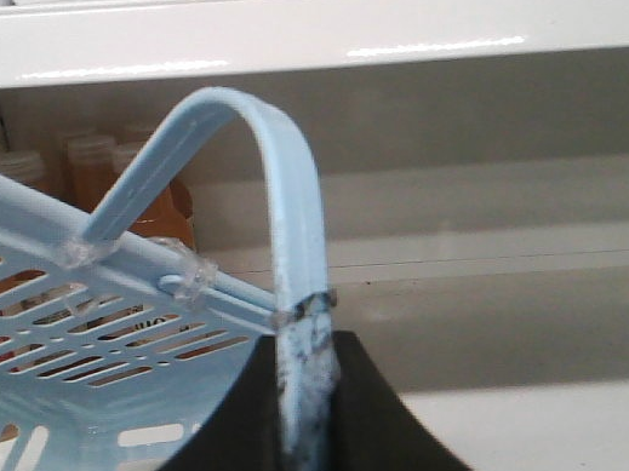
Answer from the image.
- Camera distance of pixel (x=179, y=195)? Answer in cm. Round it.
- Estimated at 50 centimeters.
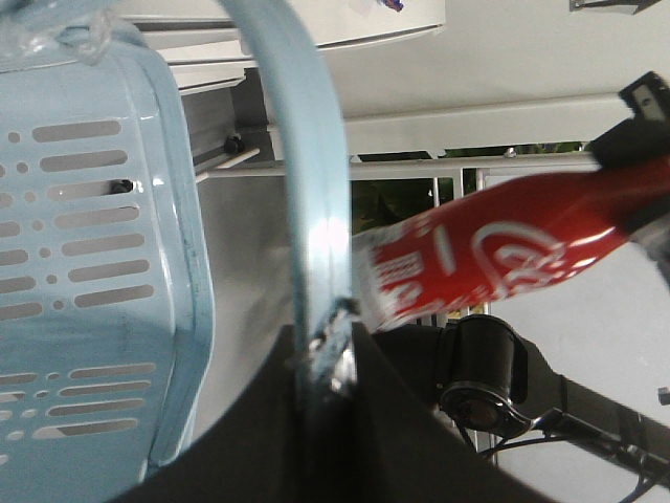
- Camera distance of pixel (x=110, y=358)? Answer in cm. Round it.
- Estimated at 29 centimeters.
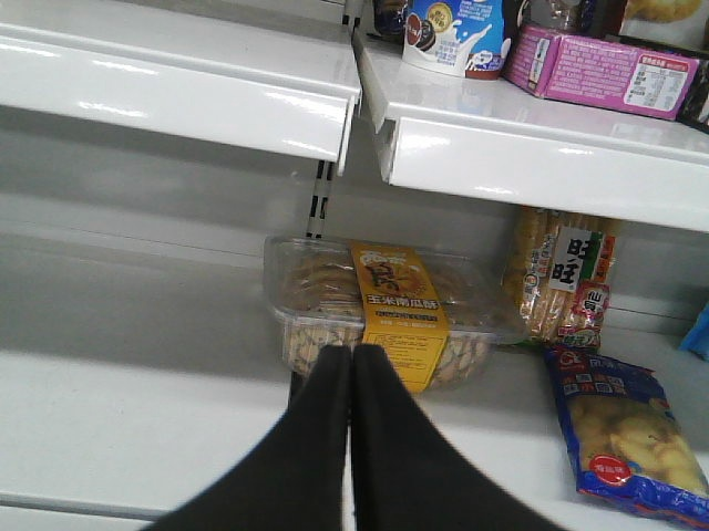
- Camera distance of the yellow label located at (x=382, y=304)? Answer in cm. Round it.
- Estimated at 48 centimeters.
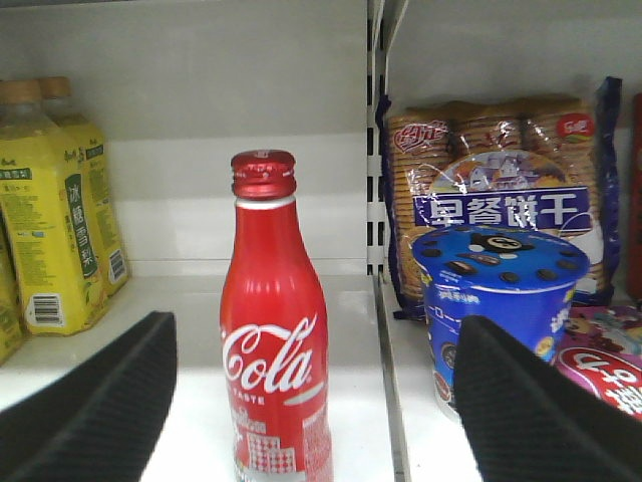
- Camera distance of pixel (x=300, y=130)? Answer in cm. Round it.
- Estimated at 49 centimeters.
